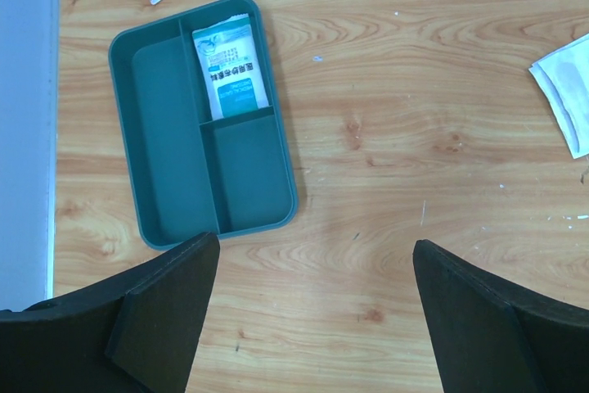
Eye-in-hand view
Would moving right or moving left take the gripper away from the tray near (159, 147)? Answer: right
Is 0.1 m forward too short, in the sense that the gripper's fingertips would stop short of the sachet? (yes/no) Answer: Yes
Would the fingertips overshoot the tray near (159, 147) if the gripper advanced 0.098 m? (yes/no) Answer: No
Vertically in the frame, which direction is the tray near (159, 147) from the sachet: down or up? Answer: down
